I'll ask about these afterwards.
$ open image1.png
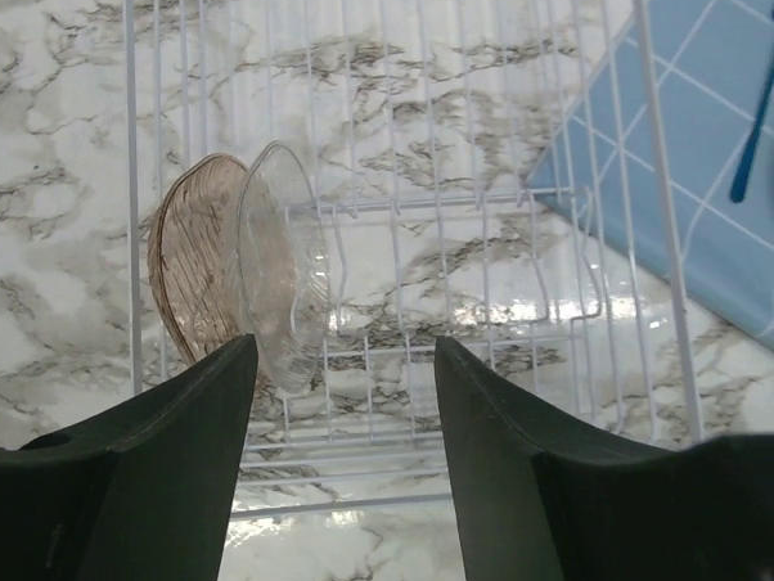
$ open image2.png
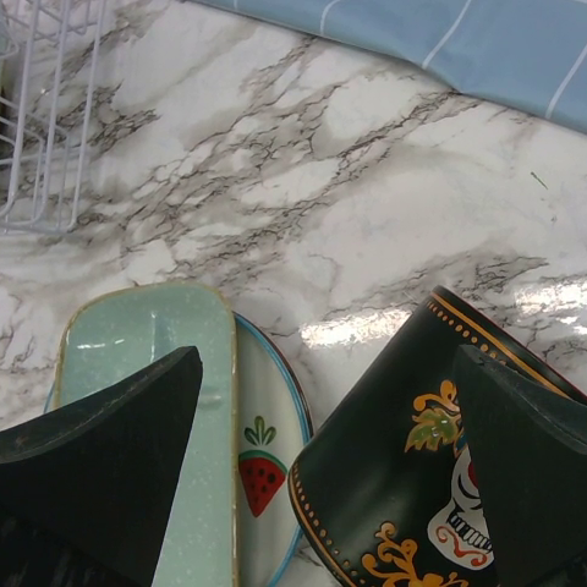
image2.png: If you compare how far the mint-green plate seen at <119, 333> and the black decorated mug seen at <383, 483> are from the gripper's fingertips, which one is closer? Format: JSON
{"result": "black decorated mug"}
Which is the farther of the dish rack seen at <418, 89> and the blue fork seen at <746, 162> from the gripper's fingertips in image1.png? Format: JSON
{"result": "blue fork"}
